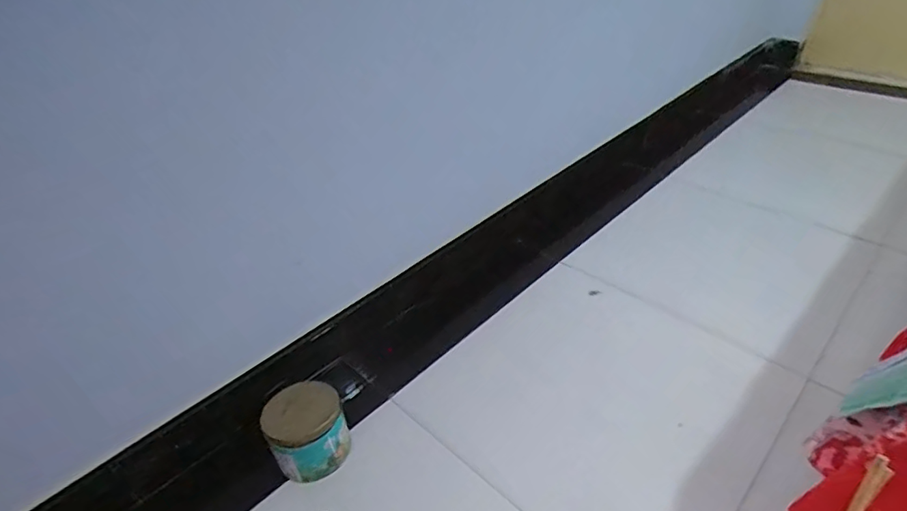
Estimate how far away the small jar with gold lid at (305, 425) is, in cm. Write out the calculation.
Opposite edges: (286, 386), (327, 476)
Real size ≈ 17.6 cm
Size in the image = √((327 - 286)² + (476 - 386)²) = 99 px
Focal length ≈ 510 px
Distance = focal length · real size / size in the image = 510 · 17.6 / 99 = 90.7 cm
